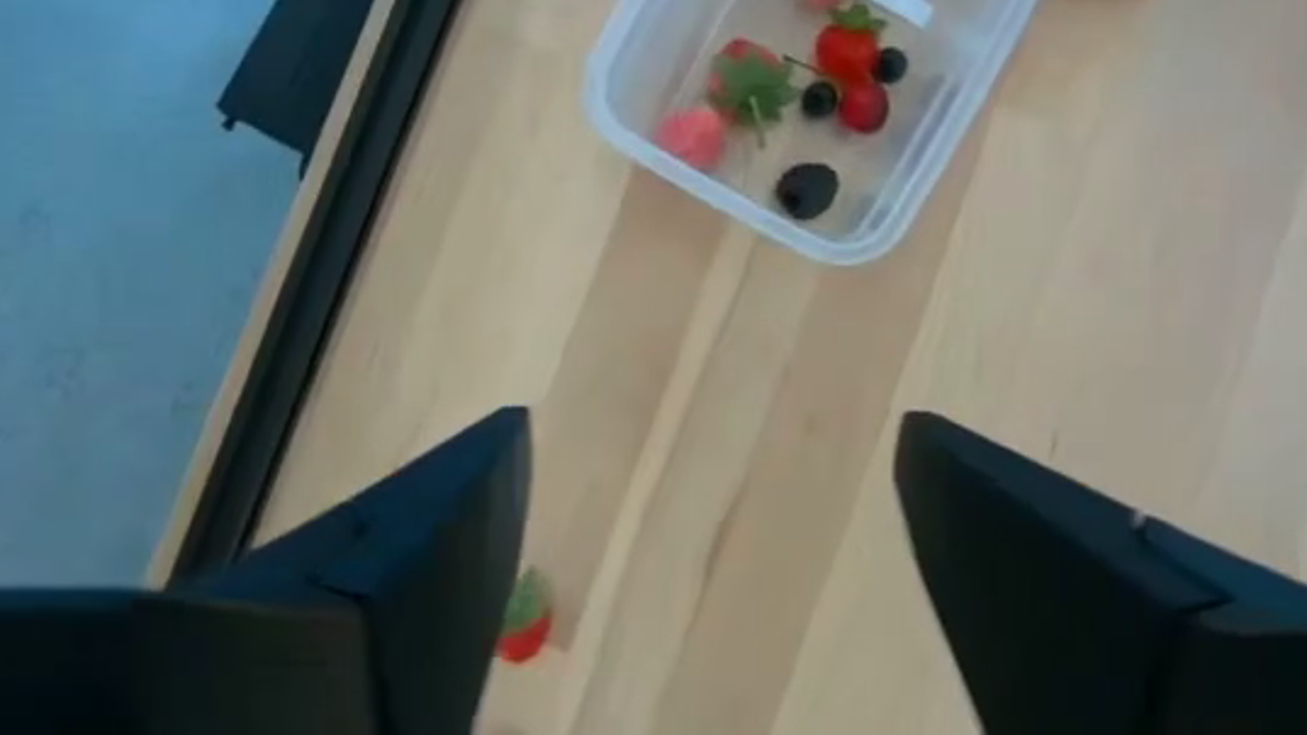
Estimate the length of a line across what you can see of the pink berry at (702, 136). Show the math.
Physical size ~ 2.8 cm
Opposite edges: (666, 119), (723, 147)
Size in pixels = sqrt((723 - 666)**2 + (147 - 119)**2) = 64 px
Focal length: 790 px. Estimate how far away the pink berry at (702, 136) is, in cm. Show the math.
Depth = focal length * physical size / size in pixels = 790 * 2.8 / 64 = 34.6 cm
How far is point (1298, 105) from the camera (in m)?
0.357
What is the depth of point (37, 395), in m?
1.170
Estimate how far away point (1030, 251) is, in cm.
35.2
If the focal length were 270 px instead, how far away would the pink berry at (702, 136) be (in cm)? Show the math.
Depth = focal length * physical size / size in pixels = 270 * 2.8 / 64 = 11.8 cm
